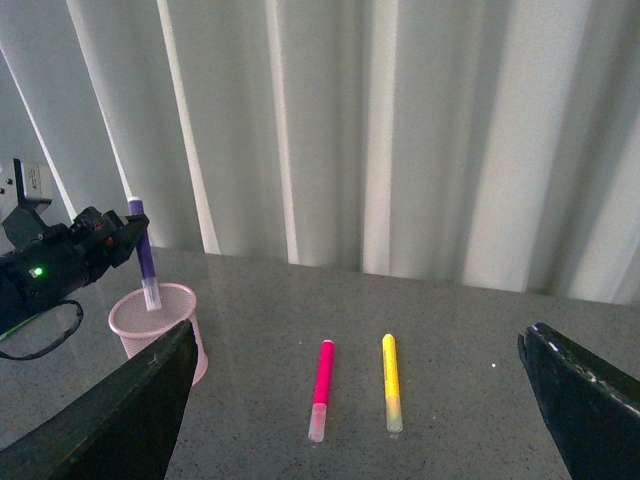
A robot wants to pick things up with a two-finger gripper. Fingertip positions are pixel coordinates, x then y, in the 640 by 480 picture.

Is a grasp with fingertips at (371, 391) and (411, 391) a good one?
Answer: Yes

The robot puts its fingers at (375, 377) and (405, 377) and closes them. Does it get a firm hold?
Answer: Yes

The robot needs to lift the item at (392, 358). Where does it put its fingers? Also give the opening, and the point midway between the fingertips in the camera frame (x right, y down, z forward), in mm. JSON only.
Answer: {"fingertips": [[374, 375], [406, 376]], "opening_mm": 37, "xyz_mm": [83, 154, 466]}

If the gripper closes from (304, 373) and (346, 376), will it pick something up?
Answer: Yes

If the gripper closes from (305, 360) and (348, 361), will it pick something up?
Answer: Yes

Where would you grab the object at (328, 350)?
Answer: [[308, 383], [339, 385]]

